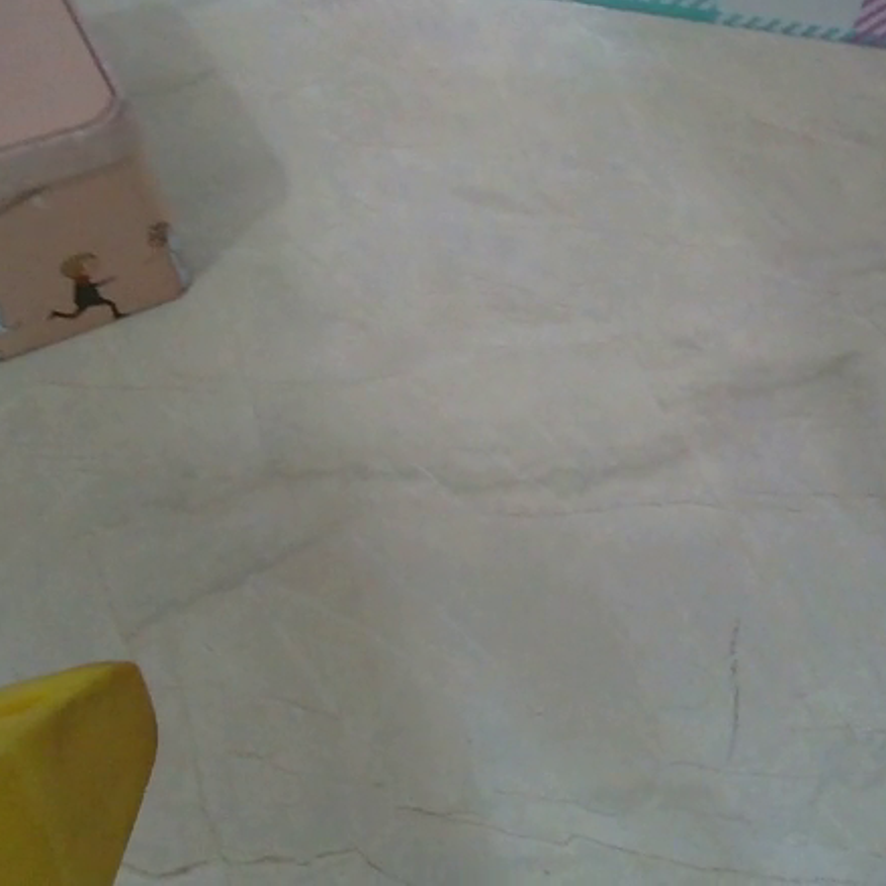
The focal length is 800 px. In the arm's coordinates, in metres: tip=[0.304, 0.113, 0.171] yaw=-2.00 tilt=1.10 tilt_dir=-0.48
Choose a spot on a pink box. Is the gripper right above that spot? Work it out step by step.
Pink box: at (33, 227)
Where the gripper would land: (494, 868)
Offset right in the image ≈ -0.163 m
Offset up in the image ≈ 0.181 m
Image right, in the arm's axes = (cos(yaw), sin(yaw)) = (cos(-2.00), sin(-2.00)) = (-0.416, -0.909)
Image up, in the arm's axes = (-sin(yaw), cos(yaw)) = (0.909, -0.416)
Move = offset right × image right + offset up × image up = -0.163 × (-0.416, -0.909) + 0.181 × (0.909, -0.416) = (0.232, 0.073) m
Target = tip + move = (0.304, 0.113) + (0.232, 0.073) = (0.536, 0.186) m
Distance to move = √(0.232² + 0.073²) = 0.243 m
Lined up (within 0.02 m)? 0.243 ≥ 0.02, so no
